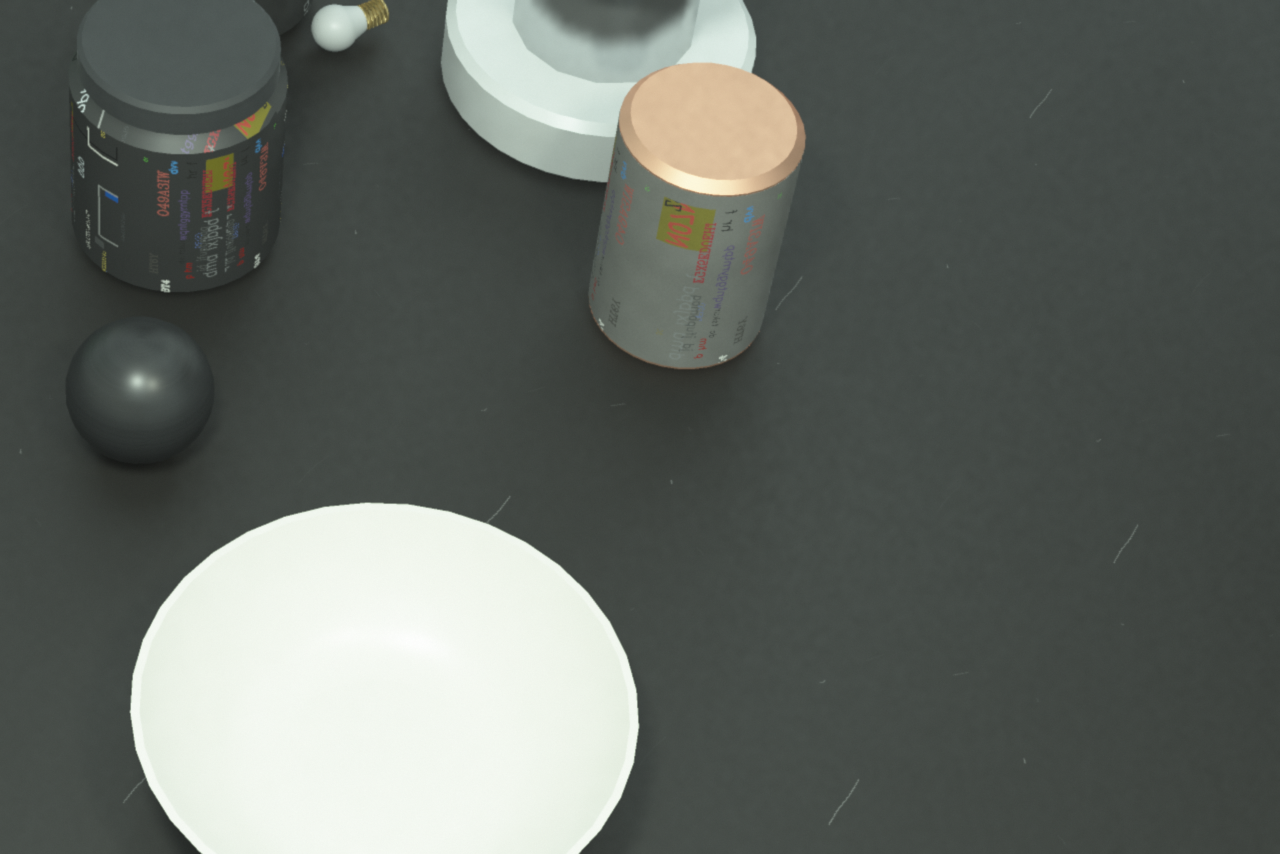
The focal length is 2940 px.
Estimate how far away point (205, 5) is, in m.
1.164
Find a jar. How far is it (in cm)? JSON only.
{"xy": [177, 140], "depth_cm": 113.7}
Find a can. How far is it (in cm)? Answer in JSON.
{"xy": [694, 214], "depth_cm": 114.0}
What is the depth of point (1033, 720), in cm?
112.2
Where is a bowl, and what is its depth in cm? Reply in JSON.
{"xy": [383, 692], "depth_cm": 108.6}
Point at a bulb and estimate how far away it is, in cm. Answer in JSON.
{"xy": [346, 23], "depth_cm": 129.5}
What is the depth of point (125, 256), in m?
1.185
